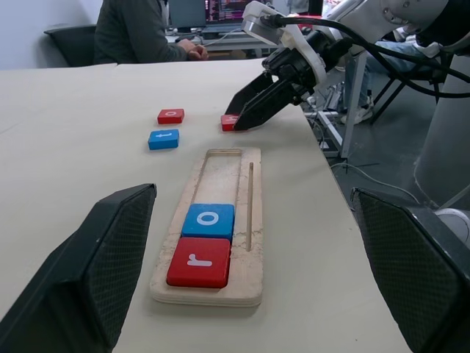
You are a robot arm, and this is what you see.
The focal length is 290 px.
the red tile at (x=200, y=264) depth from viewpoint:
0.151 m.
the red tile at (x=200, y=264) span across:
0.030 m.
